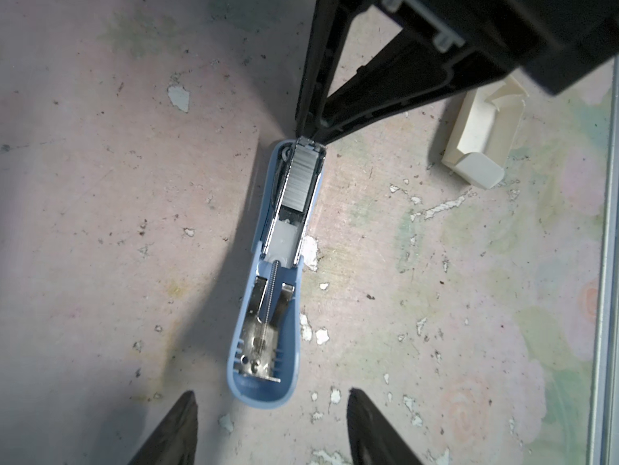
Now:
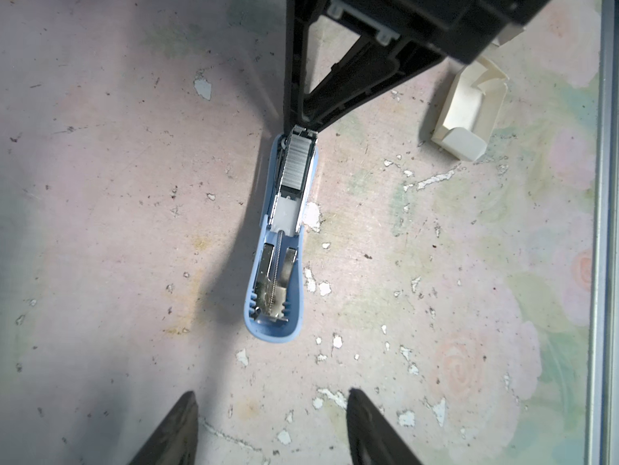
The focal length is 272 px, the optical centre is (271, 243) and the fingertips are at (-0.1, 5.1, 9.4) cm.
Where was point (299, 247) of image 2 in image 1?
[297, 283]
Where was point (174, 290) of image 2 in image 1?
[143, 348]
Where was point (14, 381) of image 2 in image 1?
out of view
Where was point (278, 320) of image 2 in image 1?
[268, 380]
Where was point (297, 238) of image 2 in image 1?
[295, 270]
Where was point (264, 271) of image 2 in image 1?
[254, 310]
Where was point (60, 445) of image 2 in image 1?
out of view
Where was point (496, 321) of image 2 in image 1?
[502, 362]
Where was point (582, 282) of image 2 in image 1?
[587, 314]
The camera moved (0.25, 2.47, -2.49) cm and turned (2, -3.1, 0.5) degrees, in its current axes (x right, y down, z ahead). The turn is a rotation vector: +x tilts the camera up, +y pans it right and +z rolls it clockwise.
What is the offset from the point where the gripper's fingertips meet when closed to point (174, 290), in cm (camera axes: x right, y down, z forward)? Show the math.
Match in image 1: (143, 348)
Lens distortion: small
Without the rotation = (143, 348) rotated by (-2, 3.1, -0.5) degrees = (160, 357)
Parallax in y = 357 - 290 = 67 px
Pixels from centre = 357 - 243 = 114 px
Depth = (focal length · move down - pixels from centre · move ahead) / parallax = (272 · 2.47 - 114 · (-2.49)) / 67 = (671.84 - (-283.86)) / 67 = 955.7 / 67 = 14.3 cm
Right of the camera ≈ -5.1 cm
Down from the camera ≈ 2.3 cm
From the fingertips = (right, down, depth) - fingertips = (-5.1, 2.3, 14.3) - (-0.1, 5.1, 9.4) = (-5.0, -2.8, 4.9) cm
Is that point where the fingertips would close? no
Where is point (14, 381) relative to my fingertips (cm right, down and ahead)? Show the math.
Match in image 1: out of view, so can't triangulate
Depth ≈ 13.2 cm
Right of the camera ≈ -12.5 cm
Down from the camera ≈ 6.2 cm
From the fingertips = (right, down, depth) - fingertips = (-12.5, 6.2, 13.2) - (-0.1, 5.1, 9.4) = (-12.4, 1.1, 3.8) cm
Is that point where the fingertips would close? no
